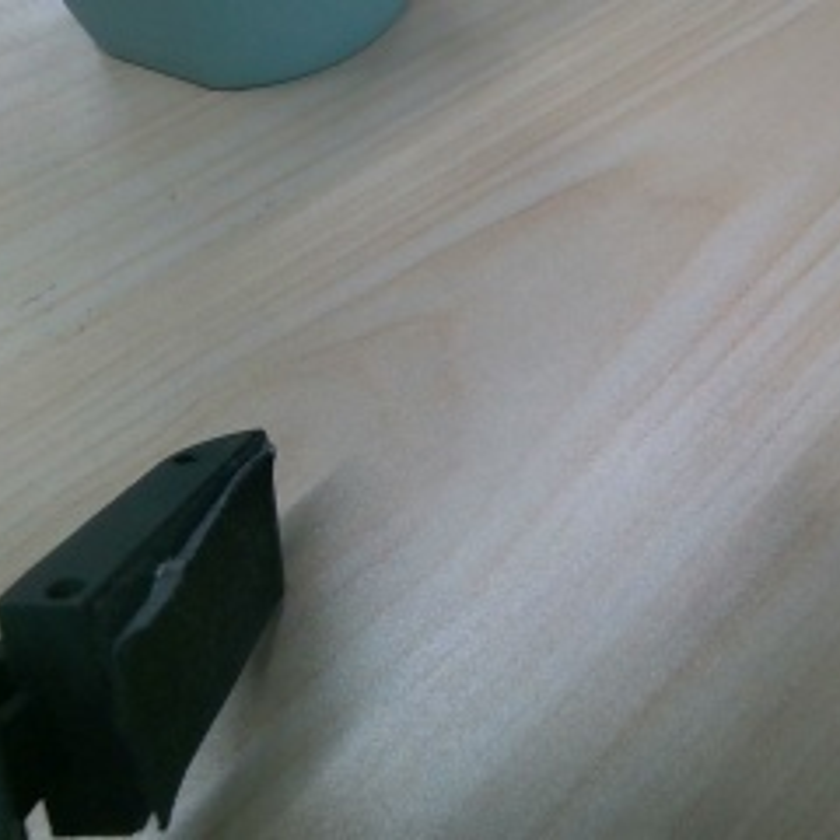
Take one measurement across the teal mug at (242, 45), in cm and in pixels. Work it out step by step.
Physical size ~ 5.2 cm
Edges: (99, 45), (365, 45)
Apparent size = 365 - 99 = 266 px
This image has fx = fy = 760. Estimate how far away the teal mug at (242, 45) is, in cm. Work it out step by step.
Distance from the camera = focal length * physical size / apparent size = 760 * 5.2 / 266 = 14.9 cm
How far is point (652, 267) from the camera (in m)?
0.13
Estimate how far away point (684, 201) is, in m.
0.14
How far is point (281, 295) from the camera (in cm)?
12.5
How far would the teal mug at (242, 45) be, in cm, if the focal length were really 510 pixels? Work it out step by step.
Distance from the camera = focal length * physical size / apparent size = 510 * 5.2 / 266 = 10.0 cm
